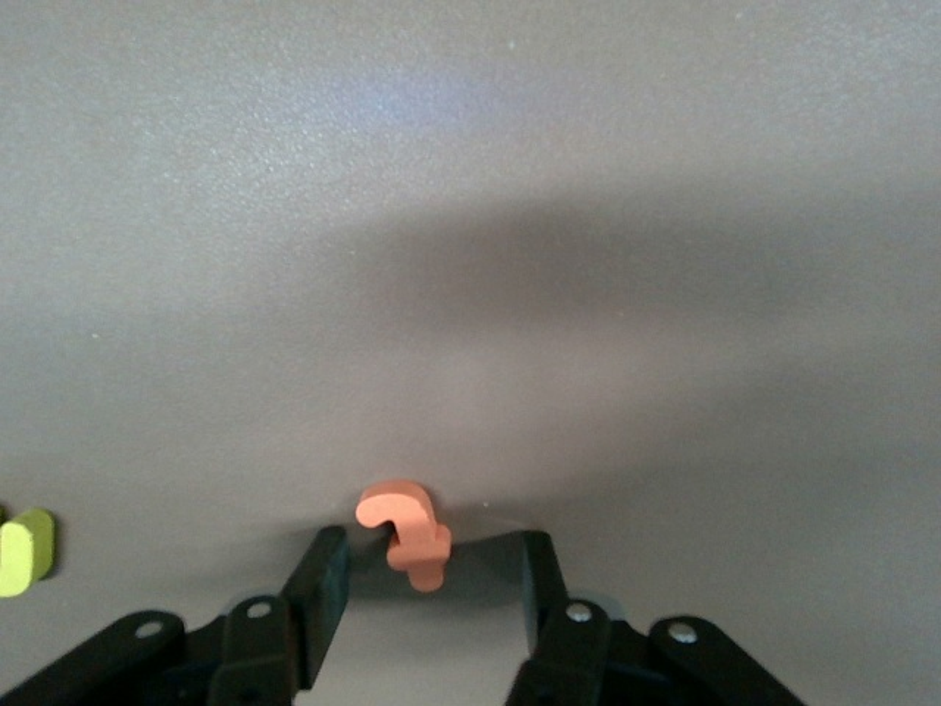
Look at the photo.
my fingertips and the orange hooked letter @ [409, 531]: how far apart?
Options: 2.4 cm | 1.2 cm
2.4 cm

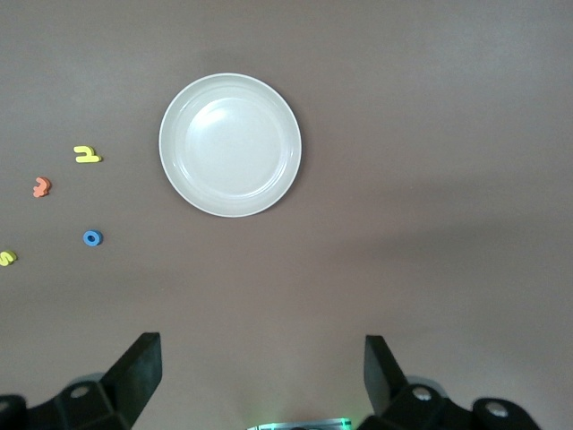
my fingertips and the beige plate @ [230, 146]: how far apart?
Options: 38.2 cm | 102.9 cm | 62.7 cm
38.2 cm

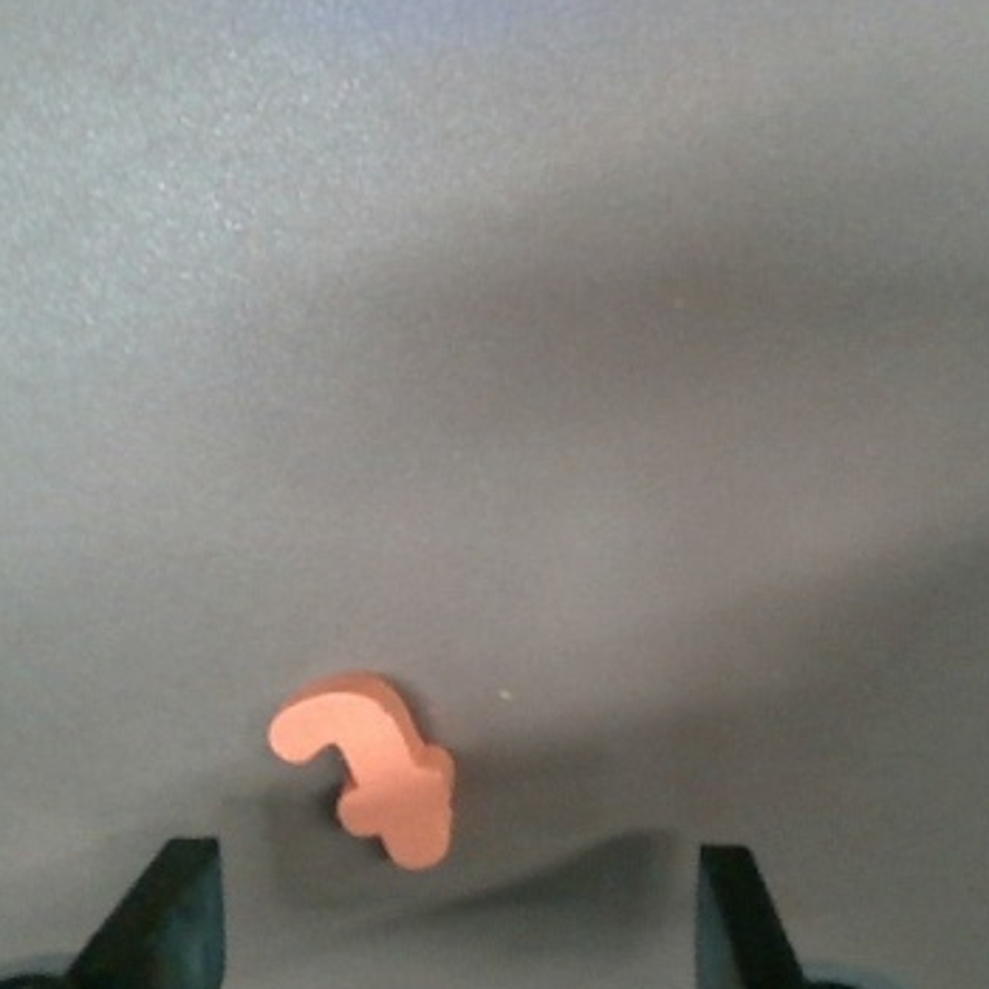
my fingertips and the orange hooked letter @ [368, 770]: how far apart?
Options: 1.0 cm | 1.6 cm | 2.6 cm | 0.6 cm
2.6 cm

